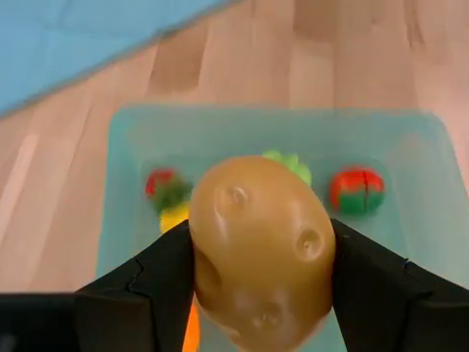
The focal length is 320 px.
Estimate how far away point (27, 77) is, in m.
0.292
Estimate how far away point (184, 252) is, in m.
0.081
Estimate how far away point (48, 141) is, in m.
0.275
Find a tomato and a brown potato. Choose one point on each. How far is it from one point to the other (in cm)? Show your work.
Tomato: at (355, 190), depth ~ 24.2 cm
Brown potato: at (258, 249), depth ~ 7.9 cm
Gap across the image ~ 8.8 cm
Depth gap = 24.2 - 7.9 = 16.3 cm
Total distance = sqrt(gap across the image**2 + depth gap**2) = sqrt(8.8**2 + 16.3**2) = 18.5 cm
